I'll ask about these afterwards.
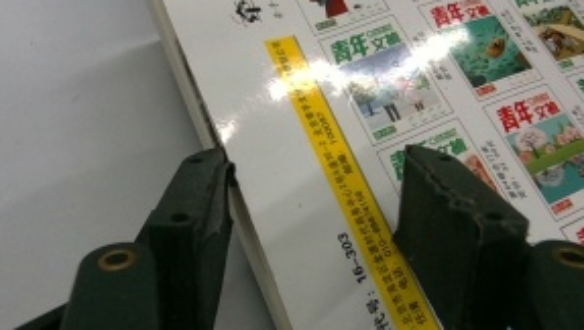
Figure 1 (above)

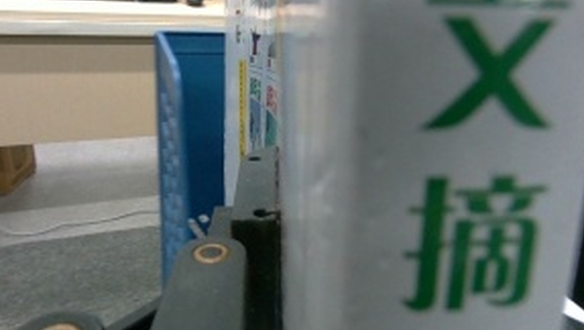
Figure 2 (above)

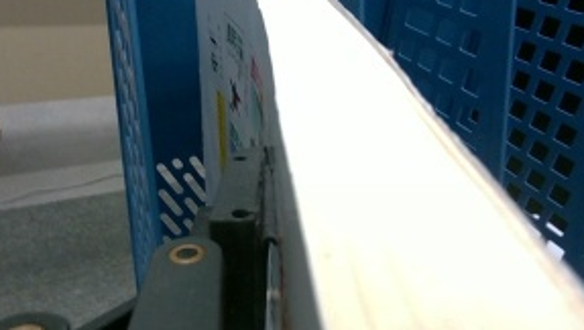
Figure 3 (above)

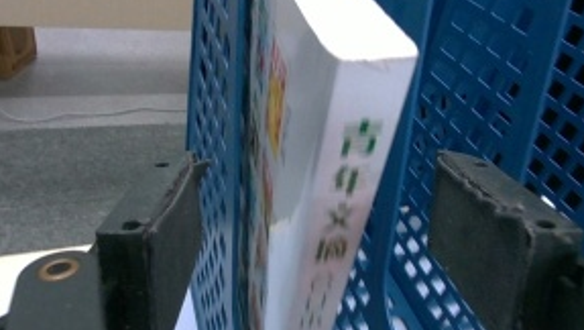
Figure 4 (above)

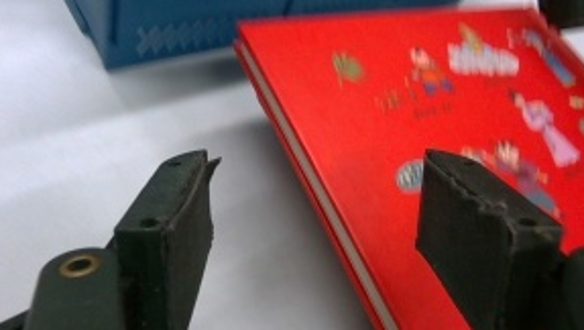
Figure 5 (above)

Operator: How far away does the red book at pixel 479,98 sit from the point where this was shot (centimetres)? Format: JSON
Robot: {"answer_cm": 17.5}
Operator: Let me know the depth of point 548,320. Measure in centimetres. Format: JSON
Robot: {"answer_cm": 6.9}
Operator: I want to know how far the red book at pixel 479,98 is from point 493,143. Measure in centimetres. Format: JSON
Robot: {"answer_cm": 2.1}
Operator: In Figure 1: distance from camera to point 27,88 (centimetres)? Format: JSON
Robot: {"answer_cm": 14.2}
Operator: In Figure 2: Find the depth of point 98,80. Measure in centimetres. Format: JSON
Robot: {"answer_cm": 134.7}
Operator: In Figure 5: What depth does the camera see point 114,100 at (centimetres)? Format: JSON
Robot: {"answer_cm": 17.3}
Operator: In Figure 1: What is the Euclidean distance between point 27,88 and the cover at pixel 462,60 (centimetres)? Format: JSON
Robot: {"answer_cm": 13.7}
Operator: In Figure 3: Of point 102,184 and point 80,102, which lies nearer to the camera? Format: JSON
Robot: {"answer": "point 102,184"}
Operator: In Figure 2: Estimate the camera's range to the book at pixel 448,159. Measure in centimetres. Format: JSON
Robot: {"answer_cm": 4.4}
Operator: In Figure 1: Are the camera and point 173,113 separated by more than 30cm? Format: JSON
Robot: {"answer": false}
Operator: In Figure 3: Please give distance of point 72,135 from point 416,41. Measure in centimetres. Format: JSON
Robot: {"answer_cm": 181.2}
